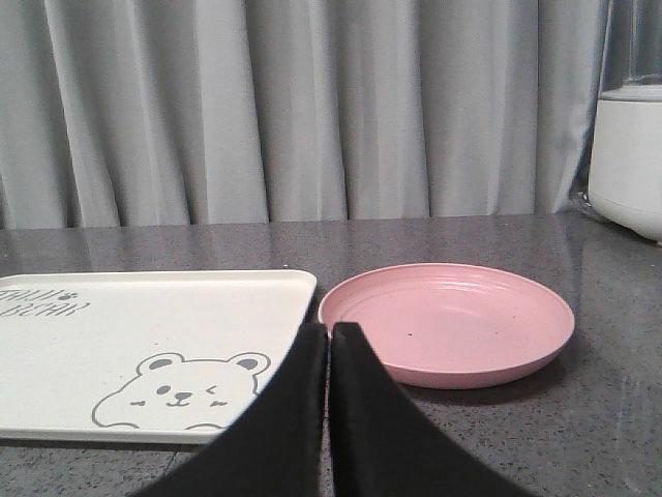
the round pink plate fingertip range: 332 mm
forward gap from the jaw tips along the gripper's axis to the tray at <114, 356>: 260 mm
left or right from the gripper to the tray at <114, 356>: left
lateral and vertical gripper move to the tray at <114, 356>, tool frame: left 175 mm, down 177 mm
